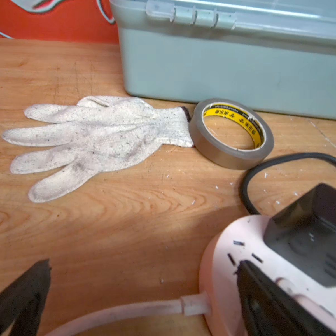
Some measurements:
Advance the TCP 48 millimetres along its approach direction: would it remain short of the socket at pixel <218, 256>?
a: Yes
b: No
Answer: b
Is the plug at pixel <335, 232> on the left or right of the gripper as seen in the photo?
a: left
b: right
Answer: b
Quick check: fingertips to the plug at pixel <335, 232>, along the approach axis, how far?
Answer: 12 millimetres
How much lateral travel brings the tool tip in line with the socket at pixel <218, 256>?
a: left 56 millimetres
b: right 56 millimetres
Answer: b
